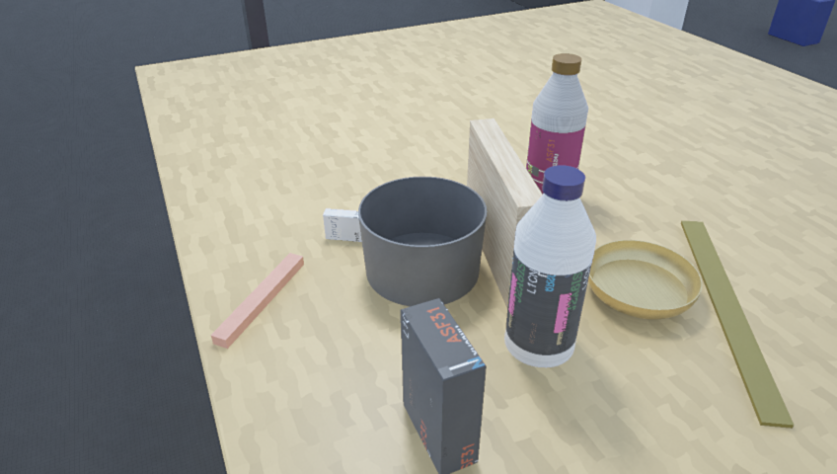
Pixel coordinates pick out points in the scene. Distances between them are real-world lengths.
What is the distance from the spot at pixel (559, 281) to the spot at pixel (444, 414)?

140 mm

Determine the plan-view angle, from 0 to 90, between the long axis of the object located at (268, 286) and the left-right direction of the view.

68°

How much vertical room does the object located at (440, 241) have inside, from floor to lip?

69 mm

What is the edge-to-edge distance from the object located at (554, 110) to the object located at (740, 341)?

122 mm

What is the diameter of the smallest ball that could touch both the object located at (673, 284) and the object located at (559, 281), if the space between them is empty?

43 mm

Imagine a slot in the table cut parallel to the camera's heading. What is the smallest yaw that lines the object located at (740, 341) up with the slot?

7°

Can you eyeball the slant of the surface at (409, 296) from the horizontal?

87°

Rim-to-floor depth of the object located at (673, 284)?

19 mm

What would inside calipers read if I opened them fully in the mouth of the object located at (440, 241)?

120 mm

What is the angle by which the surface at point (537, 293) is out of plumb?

0°

